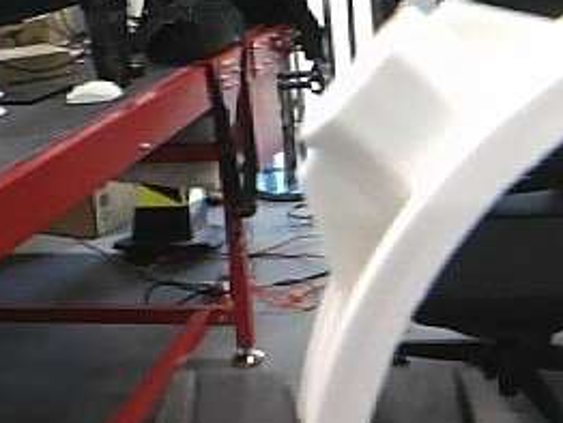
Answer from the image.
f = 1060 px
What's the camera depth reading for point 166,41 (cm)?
221.7 cm
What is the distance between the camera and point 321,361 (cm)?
9.4 cm
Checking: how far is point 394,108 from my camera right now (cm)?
10.0 cm
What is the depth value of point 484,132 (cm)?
9.0 cm
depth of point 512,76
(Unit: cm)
9.2 cm
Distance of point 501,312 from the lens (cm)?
182.4 cm
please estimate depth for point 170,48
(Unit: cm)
222.2 cm
